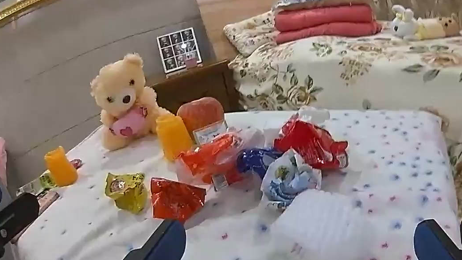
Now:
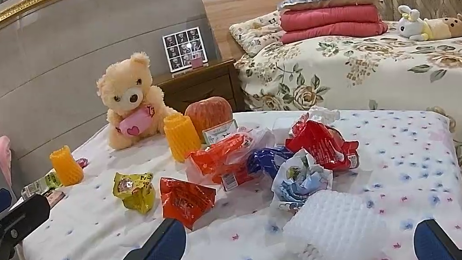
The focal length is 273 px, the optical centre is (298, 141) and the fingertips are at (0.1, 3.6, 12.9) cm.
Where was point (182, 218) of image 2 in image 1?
[175, 218]
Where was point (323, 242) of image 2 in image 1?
[310, 242]
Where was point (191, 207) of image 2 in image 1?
[181, 207]
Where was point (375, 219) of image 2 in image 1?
[363, 219]
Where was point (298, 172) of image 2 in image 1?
[286, 172]
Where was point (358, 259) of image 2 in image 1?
[345, 259]
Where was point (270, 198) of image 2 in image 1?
[259, 198]
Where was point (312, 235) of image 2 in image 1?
[300, 234]
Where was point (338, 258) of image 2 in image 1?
[325, 257]
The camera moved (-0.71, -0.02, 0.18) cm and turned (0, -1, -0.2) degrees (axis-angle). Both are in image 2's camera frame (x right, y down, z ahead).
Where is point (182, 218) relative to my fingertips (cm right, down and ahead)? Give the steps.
Match in image 1: (175, 218)
Lens distortion: too large to triangulate
Estimated depth ≈ 27.3 cm
Right of the camera ≈ -12.9 cm
Down from the camera ≈ 8.5 cm
Offset = (right, down, depth) - fingertips = (-12.9, 8.5, 27.3) - (0.1, 3.6, 12.9) = (-13.0, 4.9, 14.4) cm
Between the fingers? no
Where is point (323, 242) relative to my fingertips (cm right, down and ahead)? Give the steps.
Match in image 1: (310, 242)
Lens distortion: small
Corrected for the turn = (310, 242) rotated by (0, 1, 0.2) degrees = (314, 242)
Disparity in x = 314 - 323 = -9 px, too small to triangulate
Estimated depth ≈ 19.3 cm
Right of the camera ≈ 1.8 cm
Down from the camera ≈ 7.6 cm
Offset = (right, down, depth) - fingertips = (1.8, 7.6, 19.3) - (0.1, 3.6, 12.9) = (1.7, 4.0, 6.4) cm
Between the fingers? no
